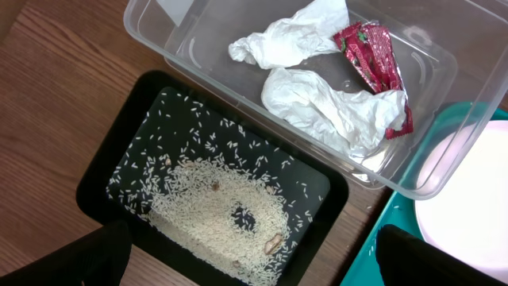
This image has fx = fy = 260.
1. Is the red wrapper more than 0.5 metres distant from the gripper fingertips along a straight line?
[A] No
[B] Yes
[A]
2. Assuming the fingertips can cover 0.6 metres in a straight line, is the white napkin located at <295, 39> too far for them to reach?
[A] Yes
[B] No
[B]
